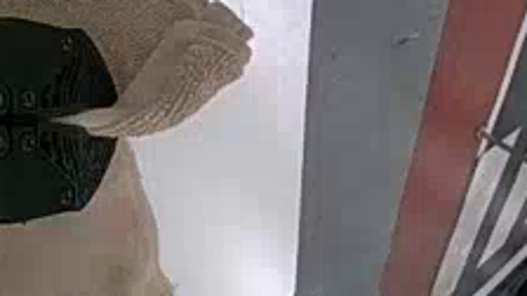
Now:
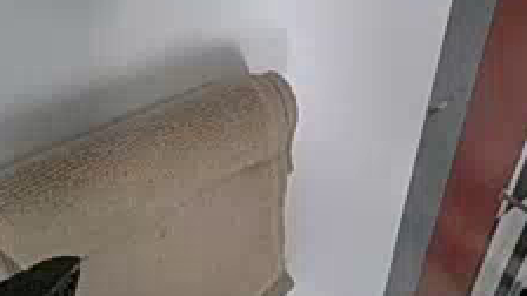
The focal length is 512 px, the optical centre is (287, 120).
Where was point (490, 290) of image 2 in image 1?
[474, 227]
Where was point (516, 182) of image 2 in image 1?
[495, 120]
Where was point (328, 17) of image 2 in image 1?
out of view
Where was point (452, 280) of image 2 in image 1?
[434, 216]
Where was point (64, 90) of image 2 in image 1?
out of view
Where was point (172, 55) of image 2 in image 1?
out of view
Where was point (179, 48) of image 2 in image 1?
out of view
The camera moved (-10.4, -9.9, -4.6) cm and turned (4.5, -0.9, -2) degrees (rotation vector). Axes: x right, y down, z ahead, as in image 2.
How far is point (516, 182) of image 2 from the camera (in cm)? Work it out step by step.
Same point in image 1: (495, 120)
Lens distortion: small
Corrected for the turn = (495, 120) rotated by (-4.5, 0.9, 2) degrees = (504, 168)
Disparity in y = 168 - 182 = -14 px
Pixels from centre = 168 - 120 = 48 px
Depth = (focal length · move down - pixels from centre · move ahead) / disparity = (512 · (-9.9) - 48 · (-4.6)) / (-14) = (-5068.8 - (-220.8)) / (-14) = -4848 / (-14) = 346.3 cm
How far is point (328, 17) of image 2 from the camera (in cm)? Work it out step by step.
Same point in image 1: out of view, so can't triangulate
Estimated depth ≈ 35.5 cm
